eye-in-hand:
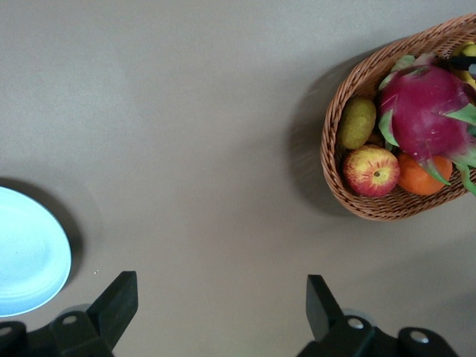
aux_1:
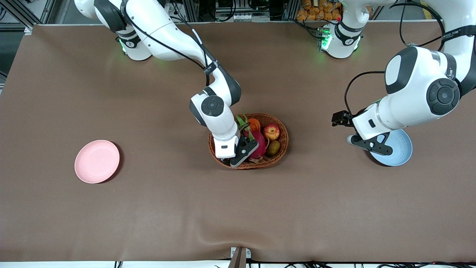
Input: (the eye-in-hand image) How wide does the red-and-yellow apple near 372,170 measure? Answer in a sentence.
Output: I'd put it at 2.8 in.
